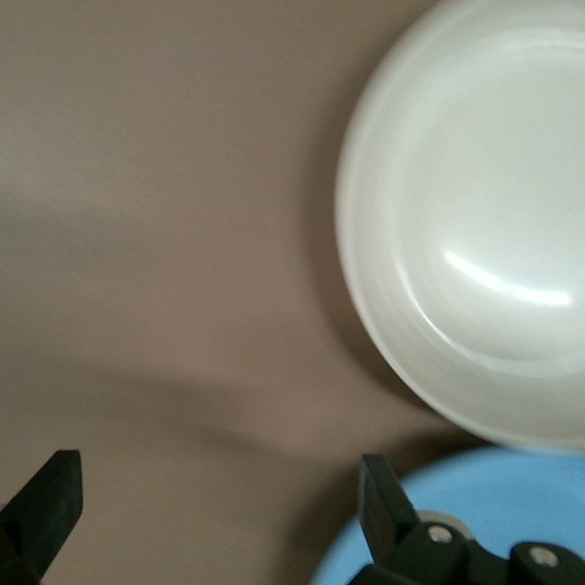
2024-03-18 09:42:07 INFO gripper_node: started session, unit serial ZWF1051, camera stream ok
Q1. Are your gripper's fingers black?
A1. Yes, they're black.

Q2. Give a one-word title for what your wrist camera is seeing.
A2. Dishes

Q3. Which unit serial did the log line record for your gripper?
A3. ZWF1051

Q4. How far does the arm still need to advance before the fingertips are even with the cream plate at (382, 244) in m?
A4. Approximately 0.050 m.

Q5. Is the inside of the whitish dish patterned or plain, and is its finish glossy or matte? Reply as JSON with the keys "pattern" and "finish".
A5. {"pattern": "plain", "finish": "glossy"}

